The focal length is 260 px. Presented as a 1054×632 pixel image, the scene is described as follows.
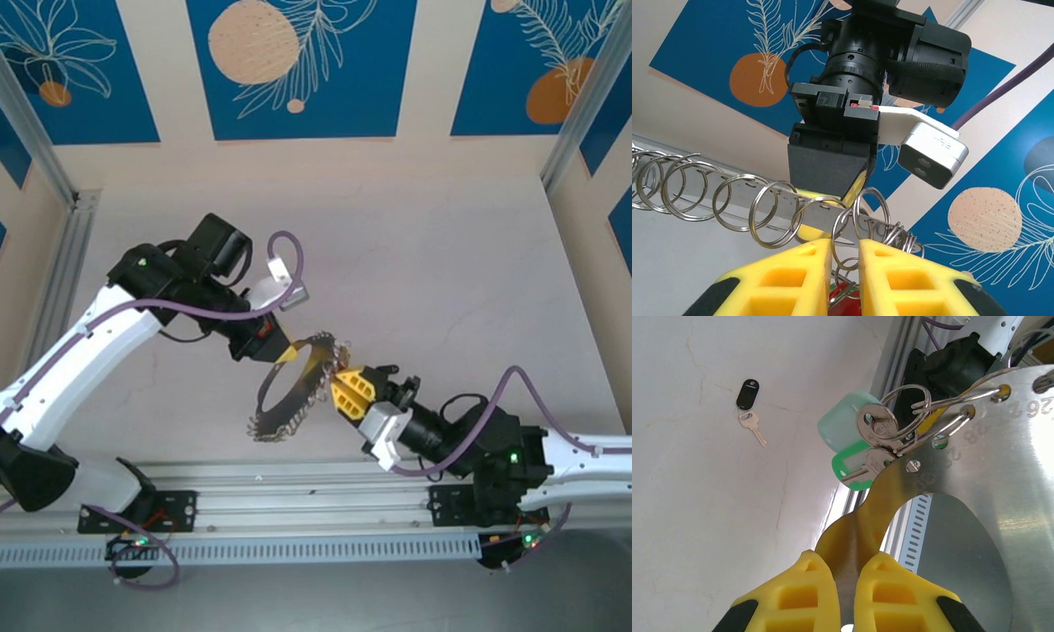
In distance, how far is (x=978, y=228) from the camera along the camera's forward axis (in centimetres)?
67.0

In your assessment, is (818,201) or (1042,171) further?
(1042,171)

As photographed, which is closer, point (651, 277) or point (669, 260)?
point (651, 277)

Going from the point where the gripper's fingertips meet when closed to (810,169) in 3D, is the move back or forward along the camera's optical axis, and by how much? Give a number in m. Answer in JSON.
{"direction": "forward", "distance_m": 0.088}

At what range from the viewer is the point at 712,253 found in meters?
0.457

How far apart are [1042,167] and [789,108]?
2.291 ft

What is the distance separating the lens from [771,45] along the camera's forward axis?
66.1cm

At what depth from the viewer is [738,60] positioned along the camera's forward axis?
64.3 cm

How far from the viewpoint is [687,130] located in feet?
2.271

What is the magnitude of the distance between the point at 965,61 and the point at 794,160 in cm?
17.4

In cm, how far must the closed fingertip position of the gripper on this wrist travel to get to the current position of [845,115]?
9.9

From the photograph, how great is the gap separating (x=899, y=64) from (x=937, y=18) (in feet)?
2.383

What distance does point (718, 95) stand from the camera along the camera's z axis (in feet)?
2.206

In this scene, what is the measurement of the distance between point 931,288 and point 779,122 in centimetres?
79.7

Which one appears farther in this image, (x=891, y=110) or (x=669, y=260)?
(x=669, y=260)

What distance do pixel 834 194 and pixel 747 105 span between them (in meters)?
0.636

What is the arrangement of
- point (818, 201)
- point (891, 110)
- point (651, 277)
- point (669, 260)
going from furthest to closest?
1. point (669, 260)
2. point (651, 277)
3. point (891, 110)
4. point (818, 201)

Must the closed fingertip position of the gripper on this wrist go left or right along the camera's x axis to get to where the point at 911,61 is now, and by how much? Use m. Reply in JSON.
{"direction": "right", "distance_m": 0.060}

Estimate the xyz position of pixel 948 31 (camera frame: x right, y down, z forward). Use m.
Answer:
(0.097, -0.115, 0.233)

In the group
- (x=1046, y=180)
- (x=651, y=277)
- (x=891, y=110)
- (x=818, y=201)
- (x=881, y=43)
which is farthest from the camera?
(x=1046, y=180)

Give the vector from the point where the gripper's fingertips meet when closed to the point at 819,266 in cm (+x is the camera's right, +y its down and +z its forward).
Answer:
(-0.7, -0.4, -2.4)

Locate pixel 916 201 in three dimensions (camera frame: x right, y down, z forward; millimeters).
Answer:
(230, 133, 795)

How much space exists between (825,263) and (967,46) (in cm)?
23.8

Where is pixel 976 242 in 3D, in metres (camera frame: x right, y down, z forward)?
(0.346, 0.220, 0.664)

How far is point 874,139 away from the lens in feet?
0.620

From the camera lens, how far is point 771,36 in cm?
64.7

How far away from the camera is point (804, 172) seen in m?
0.181
